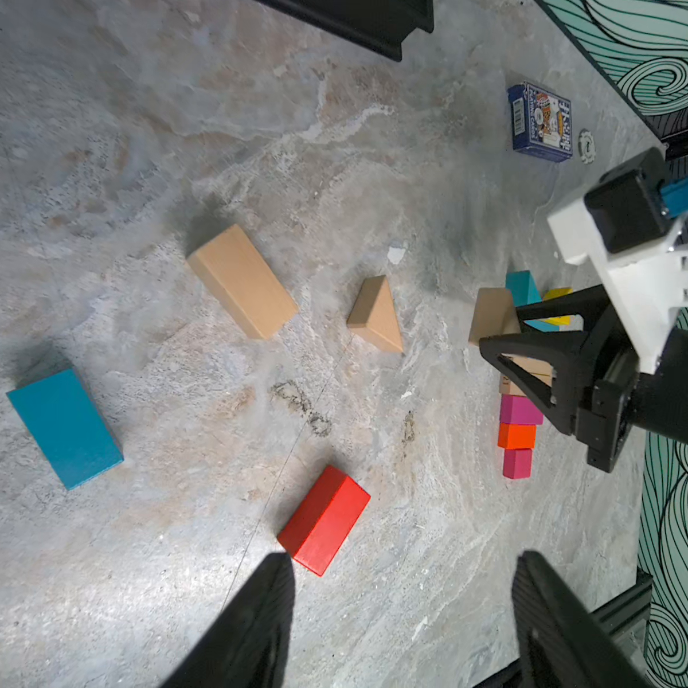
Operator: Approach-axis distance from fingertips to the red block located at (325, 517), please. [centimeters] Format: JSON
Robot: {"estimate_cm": 12.3}
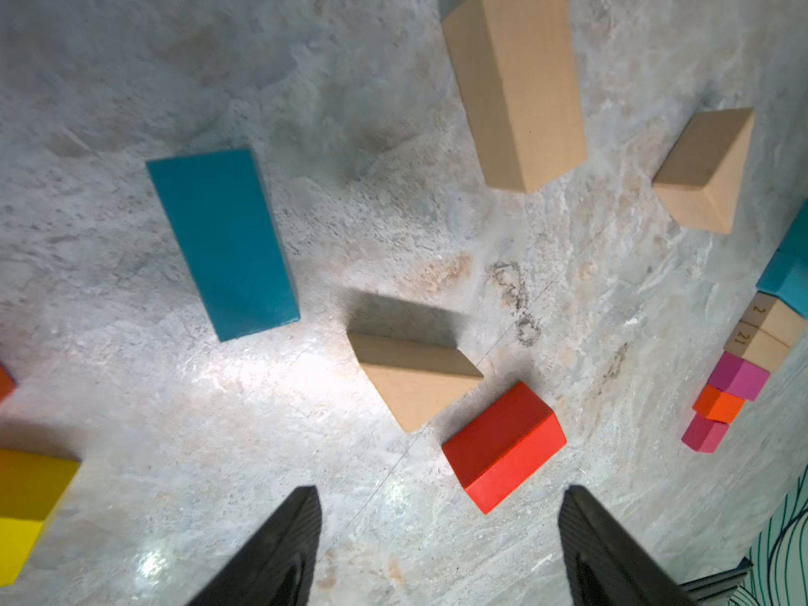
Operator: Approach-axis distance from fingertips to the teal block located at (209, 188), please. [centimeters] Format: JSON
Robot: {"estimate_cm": 3.2}
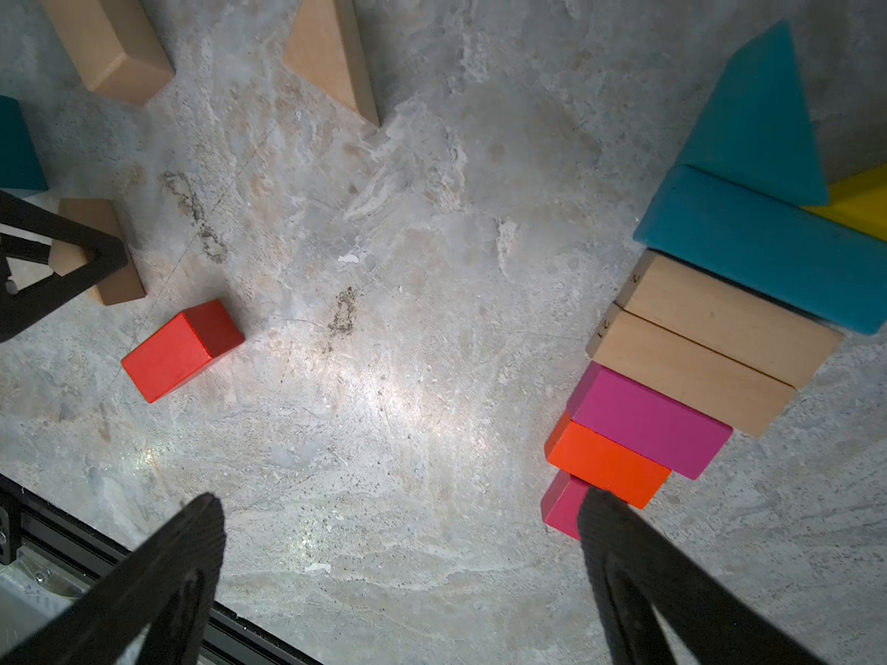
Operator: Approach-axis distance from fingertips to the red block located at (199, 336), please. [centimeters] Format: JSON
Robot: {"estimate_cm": 11.4}
